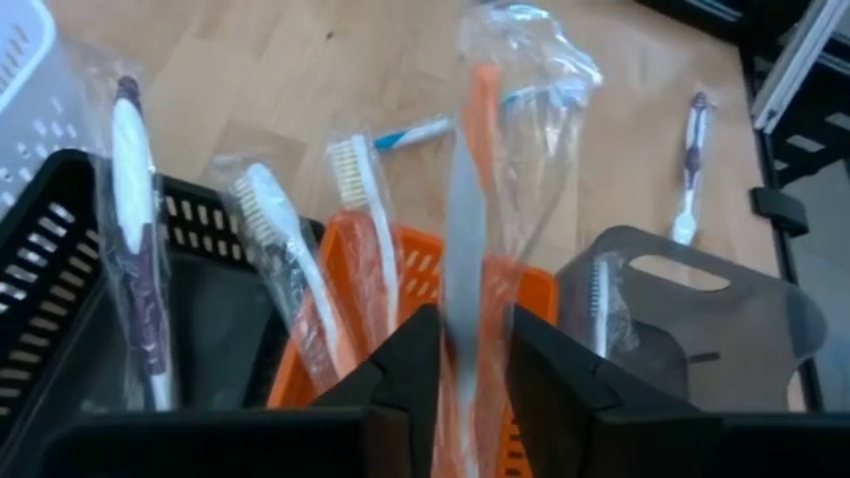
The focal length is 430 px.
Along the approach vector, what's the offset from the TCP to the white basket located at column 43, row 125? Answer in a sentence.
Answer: The fingertips would come level with the white basket located at column 43, row 125 after a forward move of 6.7 cm.
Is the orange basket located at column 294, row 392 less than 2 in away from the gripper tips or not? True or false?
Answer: False.
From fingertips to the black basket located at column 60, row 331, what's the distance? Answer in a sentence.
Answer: Distance from the claw tips to the black basket located at column 60, row 331 is estimated at 19.0 cm.
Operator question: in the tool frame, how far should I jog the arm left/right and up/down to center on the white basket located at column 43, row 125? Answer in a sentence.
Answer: The sideways and vertical offset from the gripper's axis to the white basket located at column 43, row 125 is 15.4 cm to the left and 4.3 cm up.
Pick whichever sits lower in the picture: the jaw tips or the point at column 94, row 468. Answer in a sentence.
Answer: The point at column 94, row 468 is lower in the picture.
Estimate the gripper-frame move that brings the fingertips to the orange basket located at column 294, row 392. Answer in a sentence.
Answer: The TCP reaches the orange basket located at column 294, row 392 after a tool-frame translation of 6.1 cm to the left, 5.4 cm down and 3.7 cm forward.
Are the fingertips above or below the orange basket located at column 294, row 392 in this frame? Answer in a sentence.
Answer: The fingertips appear above the orange basket located at column 294, row 392 in the frame.
